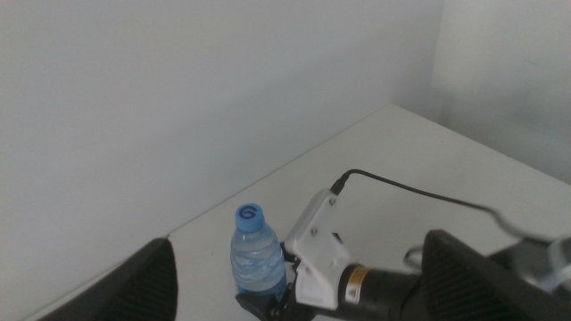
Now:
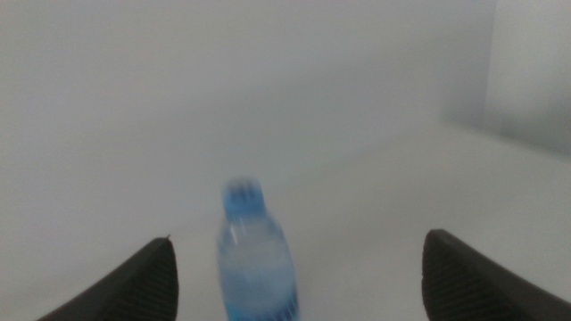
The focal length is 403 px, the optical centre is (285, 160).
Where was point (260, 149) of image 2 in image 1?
[241, 144]
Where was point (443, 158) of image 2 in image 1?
[392, 142]
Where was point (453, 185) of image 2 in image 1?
[398, 169]
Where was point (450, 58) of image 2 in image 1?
[403, 50]
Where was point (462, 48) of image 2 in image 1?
[414, 41]
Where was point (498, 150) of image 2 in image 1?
[436, 134]
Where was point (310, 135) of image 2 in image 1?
[282, 128]
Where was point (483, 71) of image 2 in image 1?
[430, 58]
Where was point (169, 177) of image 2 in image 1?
[166, 175]
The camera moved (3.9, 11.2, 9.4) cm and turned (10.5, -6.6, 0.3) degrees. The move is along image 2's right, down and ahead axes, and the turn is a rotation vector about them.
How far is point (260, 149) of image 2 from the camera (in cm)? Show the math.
Same point in image 1: (241, 144)
Lens distortion: small
With the camera's turn undone = (241, 144) rotated by (-10.5, 6.6, -0.3) degrees = (288, 218)
Disparity in y = 218 - 149 = 69 px
Pixels from centre = 218 - 160 = 58 px
Depth = (focal length · move down - pixels from centre · move ahead) / disparity = (403 · 11.2 - 58 · 9.4) / 69 = (4513.6 - 545.2) / 69 = 3968.4 / 69 = 57.5 cm
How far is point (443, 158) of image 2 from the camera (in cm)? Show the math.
Same point in image 1: (392, 142)
Lens distortion: small
With the camera's turn undone = (392, 142) rotated by (-10.5, 6.6, -0.3) degrees = (445, 216)
Disparity in y = 216 - 158 = 58 px
Pixels from centre = 216 - 160 = 56 px
Depth = (focal length · move down - pixels from centre · move ahead) / disparity = (403 · 11.2 - 56 · 9.4) / 58 = (4513.6 - 526.4) / 58 = 3987.2 / 58 = 68.7 cm
